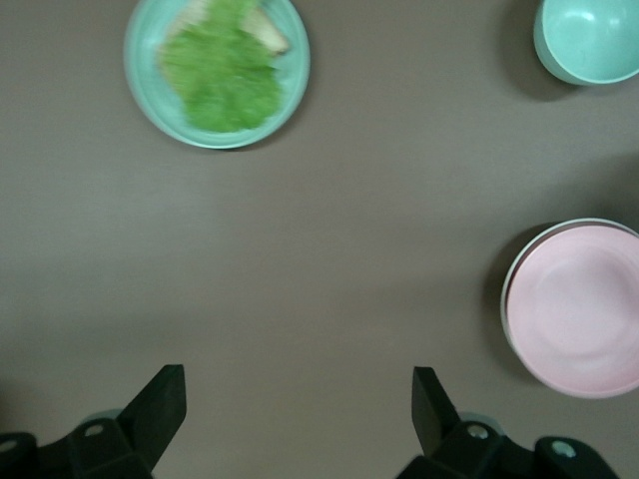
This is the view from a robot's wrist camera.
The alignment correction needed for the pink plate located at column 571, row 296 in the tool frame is 31 centimeters to the right and 3 centimeters down.
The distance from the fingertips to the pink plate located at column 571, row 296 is 43 centimeters.
